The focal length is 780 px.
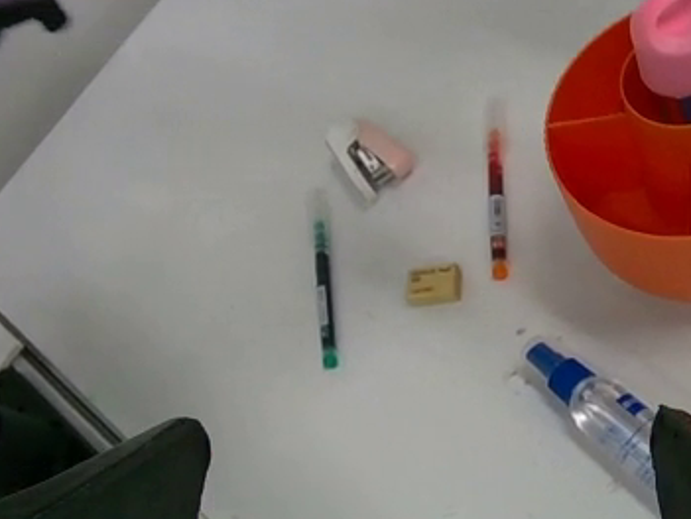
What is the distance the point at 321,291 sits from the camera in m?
0.532

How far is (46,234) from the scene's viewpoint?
71.2 cm

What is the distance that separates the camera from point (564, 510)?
39.1cm

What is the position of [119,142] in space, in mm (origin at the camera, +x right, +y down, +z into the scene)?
(-196, -101, 727)

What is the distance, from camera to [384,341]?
49.6cm

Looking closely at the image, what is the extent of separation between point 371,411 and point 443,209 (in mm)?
145

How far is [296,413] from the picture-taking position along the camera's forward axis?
50.2 cm

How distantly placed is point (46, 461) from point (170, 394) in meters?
0.093

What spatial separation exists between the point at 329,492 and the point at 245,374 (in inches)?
4.41

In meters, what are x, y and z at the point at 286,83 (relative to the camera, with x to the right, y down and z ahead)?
(-0.046, -0.142, 0.658)

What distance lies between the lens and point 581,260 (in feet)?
1.499

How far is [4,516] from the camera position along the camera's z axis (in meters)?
0.099

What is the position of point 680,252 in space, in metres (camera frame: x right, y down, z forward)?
(0.154, -0.004, 0.345)

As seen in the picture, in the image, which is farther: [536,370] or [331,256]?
[331,256]

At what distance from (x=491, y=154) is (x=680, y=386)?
205mm

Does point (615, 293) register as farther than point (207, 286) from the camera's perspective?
No

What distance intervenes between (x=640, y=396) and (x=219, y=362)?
0.289 metres

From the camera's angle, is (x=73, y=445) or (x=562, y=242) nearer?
(x=562, y=242)

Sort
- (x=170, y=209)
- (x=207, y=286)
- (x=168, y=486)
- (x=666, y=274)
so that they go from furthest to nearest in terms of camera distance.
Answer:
(x=170, y=209), (x=207, y=286), (x=666, y=274), (x=168, y=486)

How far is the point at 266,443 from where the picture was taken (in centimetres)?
50.2

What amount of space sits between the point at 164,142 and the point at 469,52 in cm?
27.5

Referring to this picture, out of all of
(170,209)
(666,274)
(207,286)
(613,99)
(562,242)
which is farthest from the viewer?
(170,209)

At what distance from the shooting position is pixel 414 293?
0.493m
